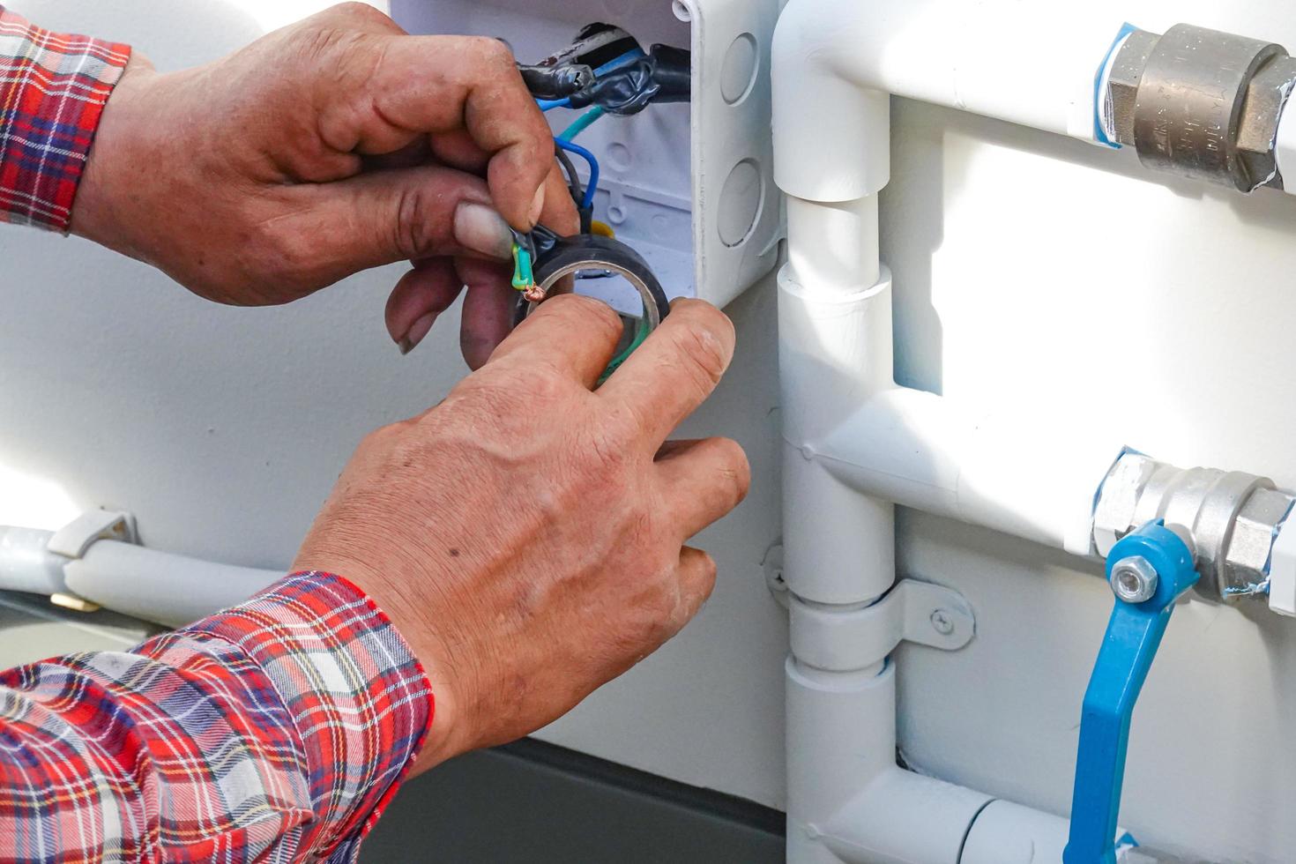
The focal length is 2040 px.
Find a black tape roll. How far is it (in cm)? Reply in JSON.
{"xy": [598, 259], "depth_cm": 68.6}
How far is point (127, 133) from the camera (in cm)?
75.7
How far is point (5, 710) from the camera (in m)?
0.58
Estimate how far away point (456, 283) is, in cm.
77.4
